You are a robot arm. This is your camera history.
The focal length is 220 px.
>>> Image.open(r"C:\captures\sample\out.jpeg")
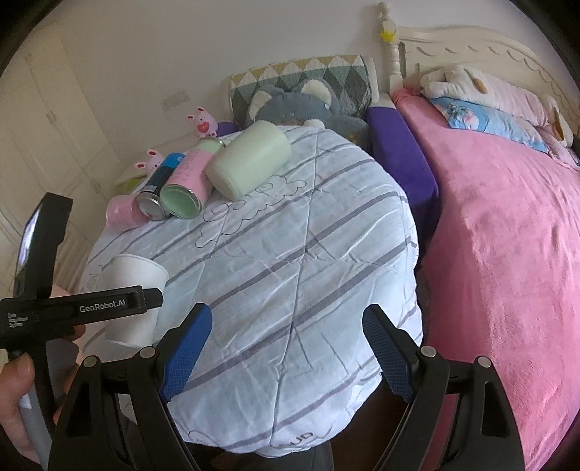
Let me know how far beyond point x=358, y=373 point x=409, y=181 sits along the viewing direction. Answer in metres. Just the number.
0.301
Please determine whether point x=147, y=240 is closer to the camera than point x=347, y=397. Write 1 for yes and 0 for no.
0
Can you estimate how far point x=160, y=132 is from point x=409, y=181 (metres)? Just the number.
1.673
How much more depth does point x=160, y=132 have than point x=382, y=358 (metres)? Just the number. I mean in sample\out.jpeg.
1.243
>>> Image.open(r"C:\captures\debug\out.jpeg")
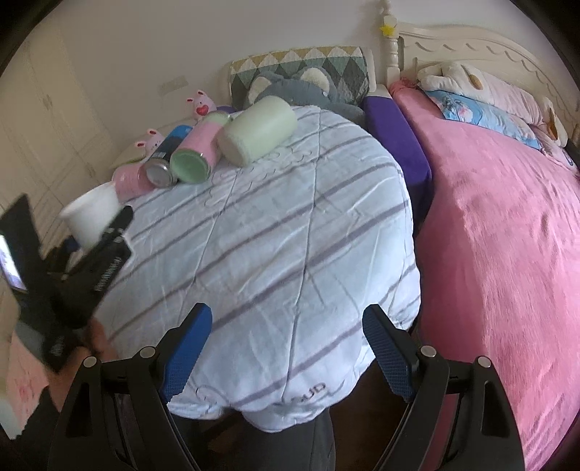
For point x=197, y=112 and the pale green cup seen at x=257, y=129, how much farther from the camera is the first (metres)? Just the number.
0.537
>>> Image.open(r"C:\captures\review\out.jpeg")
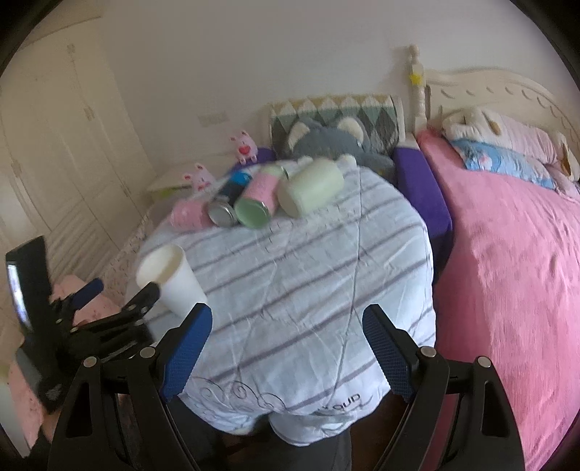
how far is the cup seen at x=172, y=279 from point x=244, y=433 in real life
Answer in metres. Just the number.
0.337
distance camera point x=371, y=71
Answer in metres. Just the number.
0.829
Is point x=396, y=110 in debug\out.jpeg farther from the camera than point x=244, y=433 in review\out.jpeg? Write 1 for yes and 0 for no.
1
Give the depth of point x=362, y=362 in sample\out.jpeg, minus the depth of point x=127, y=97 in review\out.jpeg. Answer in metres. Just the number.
-1.128
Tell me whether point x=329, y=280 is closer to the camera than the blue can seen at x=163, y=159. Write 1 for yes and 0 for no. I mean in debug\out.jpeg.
1
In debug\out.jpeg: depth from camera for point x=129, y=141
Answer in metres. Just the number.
1.447
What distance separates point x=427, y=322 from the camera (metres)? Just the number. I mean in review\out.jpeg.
0.250
